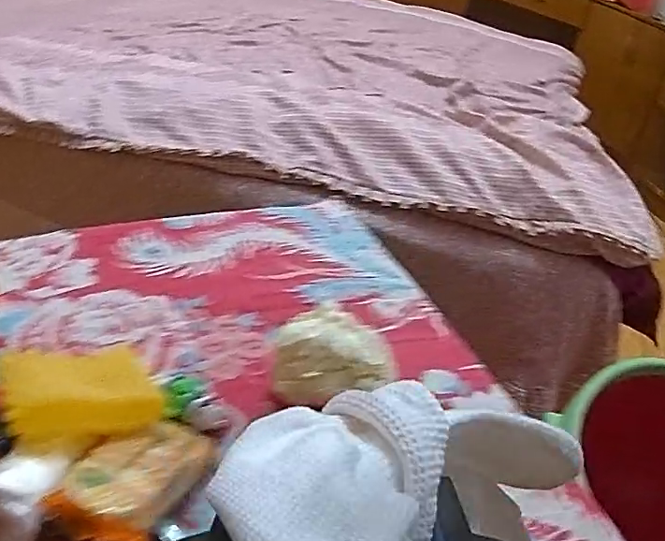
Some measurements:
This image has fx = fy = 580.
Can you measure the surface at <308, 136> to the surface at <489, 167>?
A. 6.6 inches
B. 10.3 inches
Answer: B
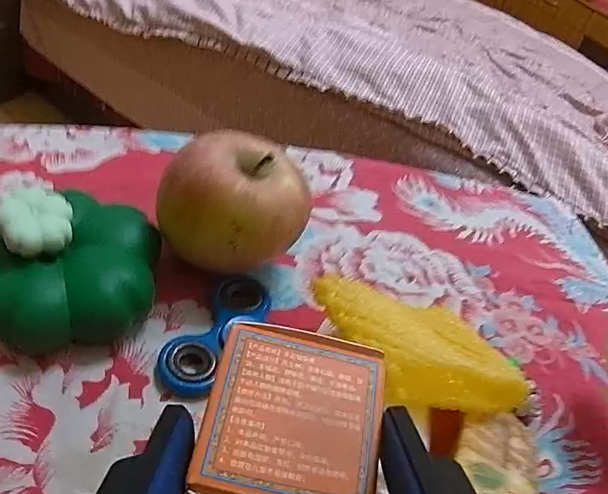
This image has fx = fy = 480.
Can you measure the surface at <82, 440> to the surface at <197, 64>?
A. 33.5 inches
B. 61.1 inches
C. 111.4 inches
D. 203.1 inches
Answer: A
